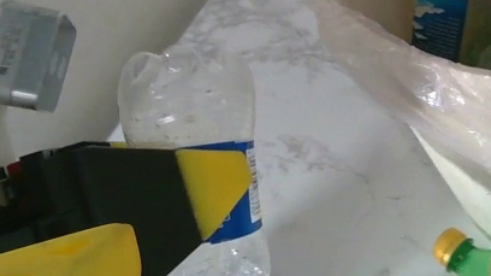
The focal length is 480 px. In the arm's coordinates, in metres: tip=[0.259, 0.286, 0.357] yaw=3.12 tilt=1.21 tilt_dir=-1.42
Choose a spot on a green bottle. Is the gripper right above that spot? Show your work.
Green bottle: at (469, 270)
Spot straight below the gripper: below the image
Gap right in the image ≈ -0.005 m
Gap up in the image ≈ 0.095 m
Image right, in the arm's axes = (cos(yaw), sin(yaw)) = (cos(3.12), sin(3.12)) = (-1.000, 0.022)
Image up, in the arm's axes = (-sin(yaw), cos(yaw)) = (-0.022, -1.000)
Move = gap right × image right + gap up × image up = -0.005 × (-1.000, 0.022) + 0.095 × (-0.022, -1.000) = (0.003, -0.095) m
New position = tip + move = (0.259, 0.286) + (0.003, -0.095) = (0.262, 0.191) m
Length of the move = √(0.003² + (-0.095)²) = 0.095 m
Lined up (within 0.02 m)? 0.095 ≥ 0.02, so no
